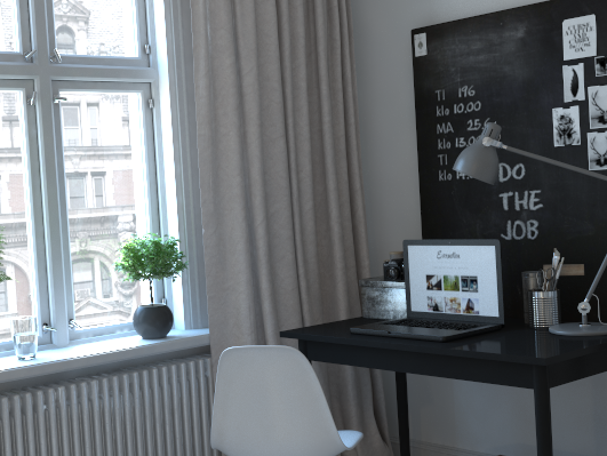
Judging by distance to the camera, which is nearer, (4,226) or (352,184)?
(4,226)

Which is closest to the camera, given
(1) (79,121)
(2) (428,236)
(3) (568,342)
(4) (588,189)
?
(3) (568,342)

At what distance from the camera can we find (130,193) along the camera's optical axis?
4021 millimetres

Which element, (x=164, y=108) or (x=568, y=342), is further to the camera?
(x=164, y=108)

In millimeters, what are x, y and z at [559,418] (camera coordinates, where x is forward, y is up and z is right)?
(3841, -715, 958)

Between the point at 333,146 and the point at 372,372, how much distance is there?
0.97 metres

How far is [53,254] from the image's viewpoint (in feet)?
12.2

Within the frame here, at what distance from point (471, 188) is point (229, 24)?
44.7 inches

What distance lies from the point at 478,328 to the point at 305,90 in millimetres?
1292

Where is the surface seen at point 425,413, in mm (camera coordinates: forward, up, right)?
(4329, -786, 518)

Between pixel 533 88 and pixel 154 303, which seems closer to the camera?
pixel 533 88

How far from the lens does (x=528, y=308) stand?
3.54 m

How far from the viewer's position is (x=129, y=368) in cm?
381

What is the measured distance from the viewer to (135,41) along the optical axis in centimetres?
404

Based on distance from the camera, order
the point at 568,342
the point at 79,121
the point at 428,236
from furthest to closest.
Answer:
1. the point at 428,236
2. the point at 79,121
3. the point at 568,342

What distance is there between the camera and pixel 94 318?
3.90 meters

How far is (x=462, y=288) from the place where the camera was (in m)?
3.65

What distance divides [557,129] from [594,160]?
19 centimetres

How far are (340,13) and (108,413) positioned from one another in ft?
6.33

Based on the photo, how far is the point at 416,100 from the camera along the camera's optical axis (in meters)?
4.17

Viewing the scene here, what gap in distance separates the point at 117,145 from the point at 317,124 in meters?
0.85

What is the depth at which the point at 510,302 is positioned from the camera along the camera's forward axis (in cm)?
390

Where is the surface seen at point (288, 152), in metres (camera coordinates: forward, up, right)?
(4.10, 0.31, -0.06)
